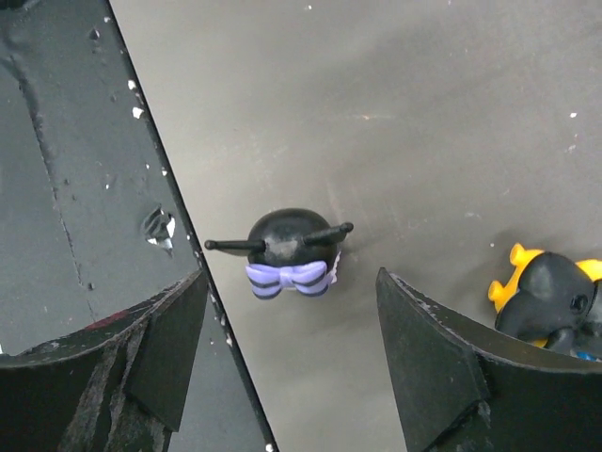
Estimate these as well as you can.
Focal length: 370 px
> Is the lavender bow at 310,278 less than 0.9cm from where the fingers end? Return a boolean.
False
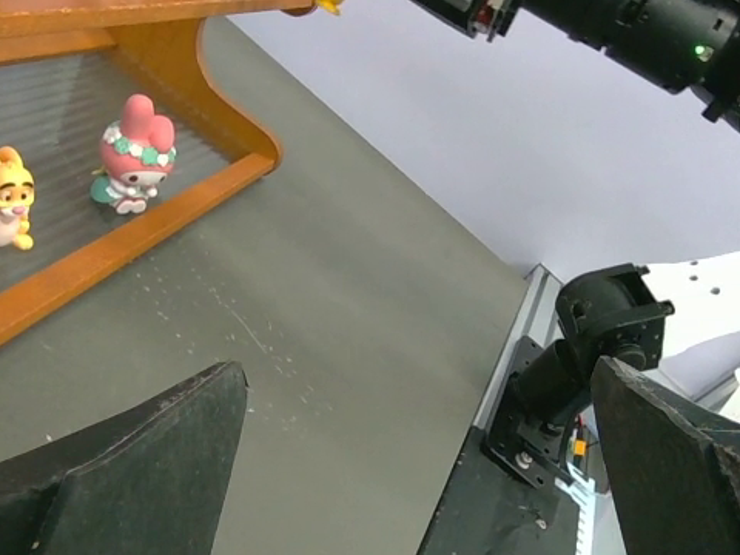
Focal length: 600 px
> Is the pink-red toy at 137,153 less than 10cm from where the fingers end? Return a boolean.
False
